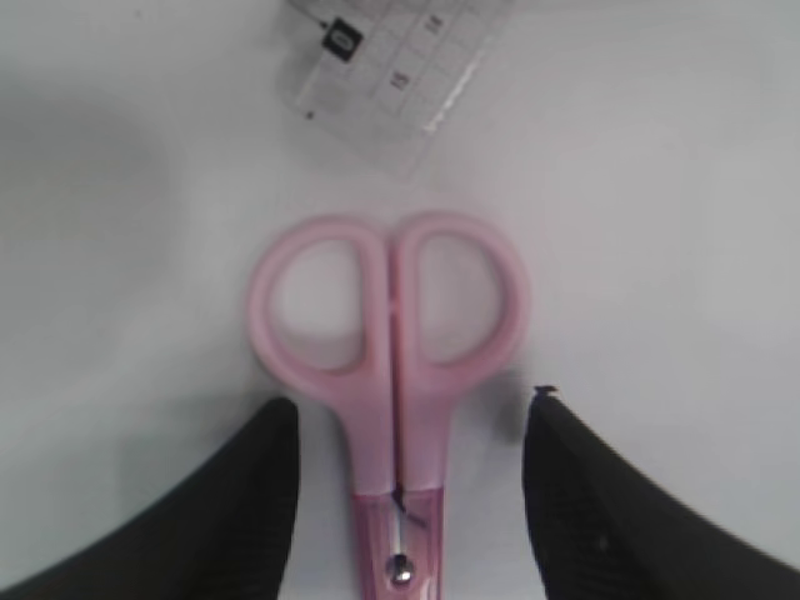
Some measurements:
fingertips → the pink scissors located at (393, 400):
0.9 centimetres.
